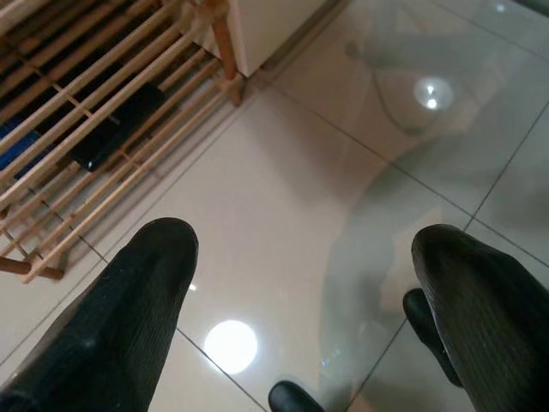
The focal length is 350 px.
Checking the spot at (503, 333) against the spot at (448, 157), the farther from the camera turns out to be the spot at (448, 157).
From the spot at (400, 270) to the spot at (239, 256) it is 319 millimeters.
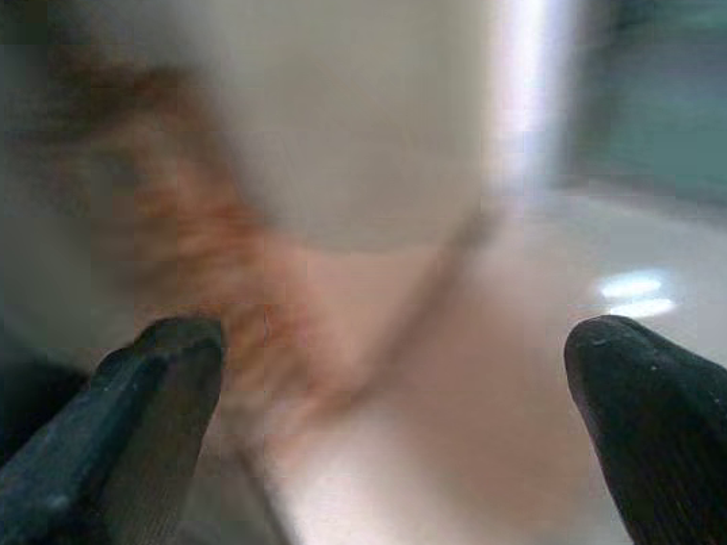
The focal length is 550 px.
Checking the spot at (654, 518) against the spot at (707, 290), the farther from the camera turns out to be the spot at (707, 290).
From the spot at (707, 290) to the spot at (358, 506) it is 665 millimeters.
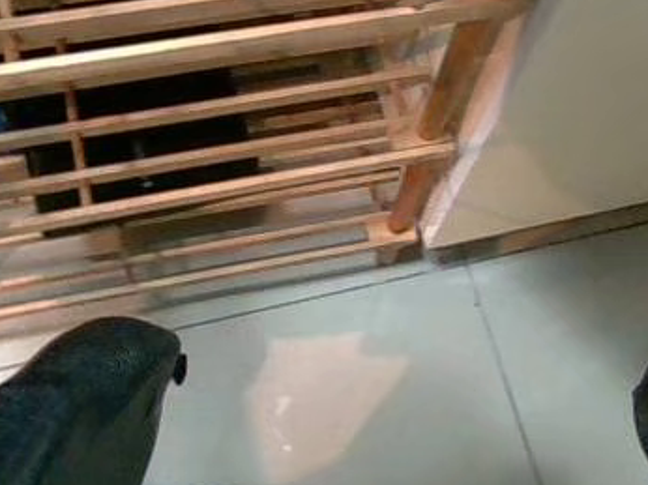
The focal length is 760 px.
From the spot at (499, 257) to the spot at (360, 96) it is 229 millimeters.
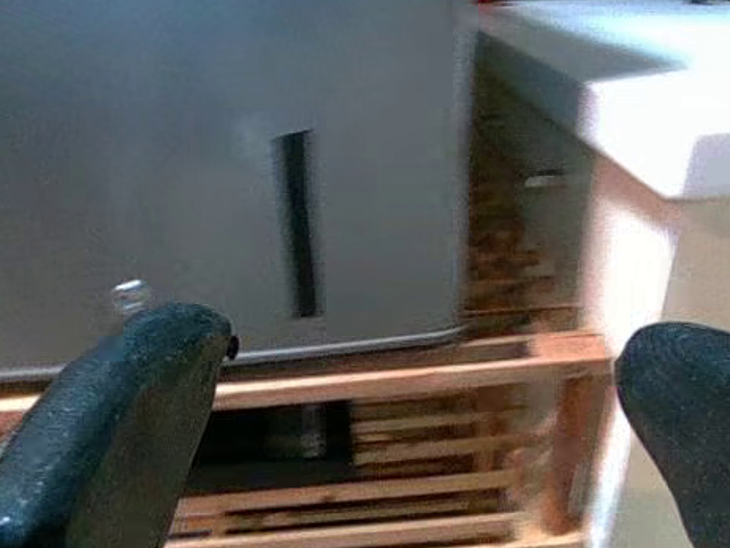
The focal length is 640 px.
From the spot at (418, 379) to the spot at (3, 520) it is 312 millimeters.
